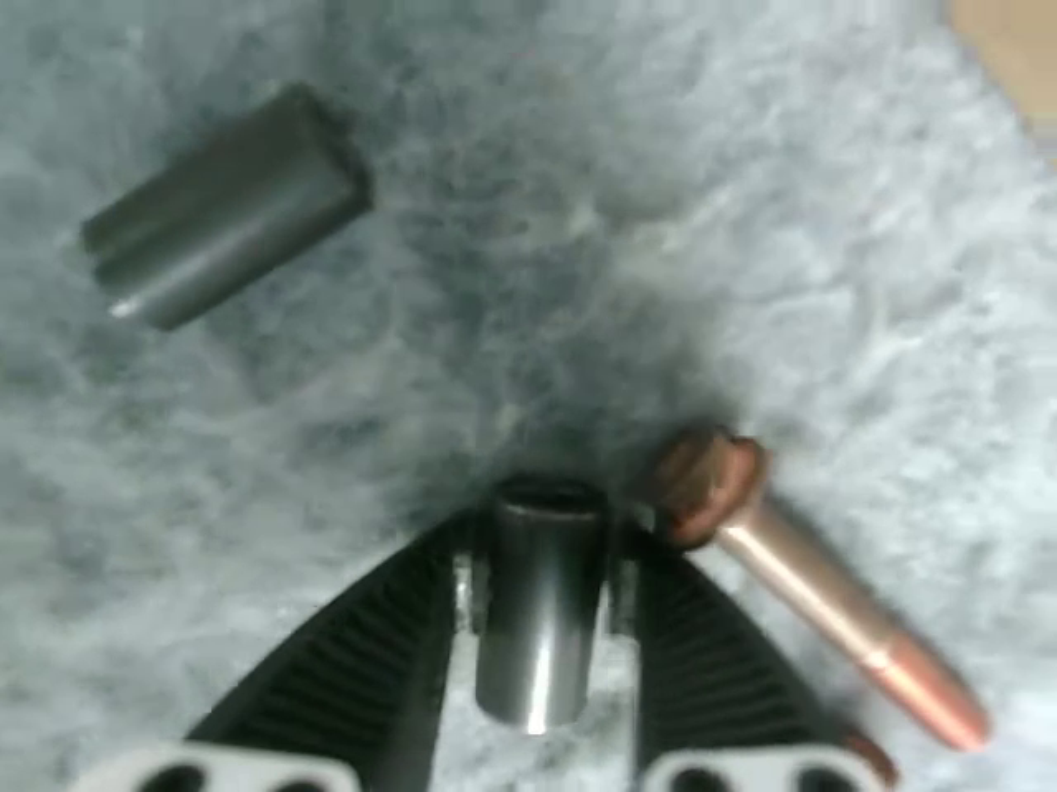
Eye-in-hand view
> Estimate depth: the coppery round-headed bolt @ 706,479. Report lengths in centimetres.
about 11.7 centimetres
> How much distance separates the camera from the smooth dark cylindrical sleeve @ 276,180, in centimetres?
about 9.3 centimetres
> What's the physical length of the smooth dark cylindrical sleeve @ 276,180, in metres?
about 0.036 metres
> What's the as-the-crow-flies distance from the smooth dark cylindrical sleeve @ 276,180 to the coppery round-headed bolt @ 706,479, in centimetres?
about 7.5 centimetres
